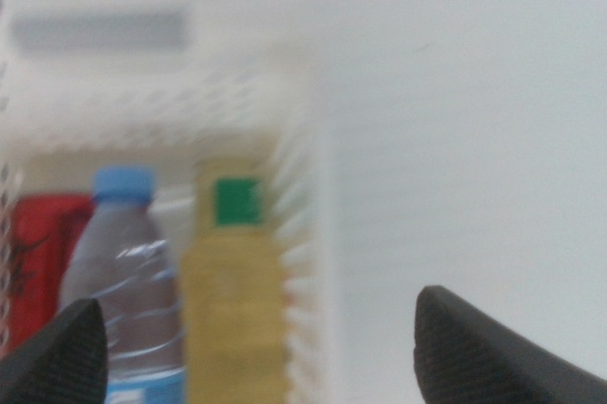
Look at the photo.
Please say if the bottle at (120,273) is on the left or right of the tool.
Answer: Easy: left.
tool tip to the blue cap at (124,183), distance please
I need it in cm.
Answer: It's 14.7 cm.
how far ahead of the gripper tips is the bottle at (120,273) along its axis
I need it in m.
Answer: Around 0.103 m to go.
